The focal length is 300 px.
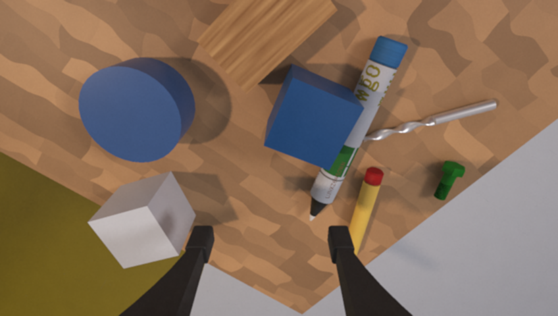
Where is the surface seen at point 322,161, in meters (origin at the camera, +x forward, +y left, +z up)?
(0.159, -0.023, -0.002)

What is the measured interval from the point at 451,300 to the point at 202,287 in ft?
3.743

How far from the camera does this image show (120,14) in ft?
0.534

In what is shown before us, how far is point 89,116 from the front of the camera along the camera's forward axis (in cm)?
16.0

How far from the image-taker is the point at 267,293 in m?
0.264

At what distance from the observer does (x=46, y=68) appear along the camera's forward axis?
177mm

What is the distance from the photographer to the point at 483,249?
1212mm

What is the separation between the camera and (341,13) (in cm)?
16.0

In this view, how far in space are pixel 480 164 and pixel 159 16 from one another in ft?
0.726

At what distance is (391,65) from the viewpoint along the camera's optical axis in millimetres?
156

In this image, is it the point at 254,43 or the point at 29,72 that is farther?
the point at 29,72

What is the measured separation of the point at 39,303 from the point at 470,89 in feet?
1.924

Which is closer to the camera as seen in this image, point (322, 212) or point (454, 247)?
point (322, 212)

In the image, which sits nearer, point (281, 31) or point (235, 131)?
point (281, 31)

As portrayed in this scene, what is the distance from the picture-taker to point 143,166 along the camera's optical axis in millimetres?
207

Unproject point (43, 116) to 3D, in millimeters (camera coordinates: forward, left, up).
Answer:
(191, 152, 26)

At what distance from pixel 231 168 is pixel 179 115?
60mm
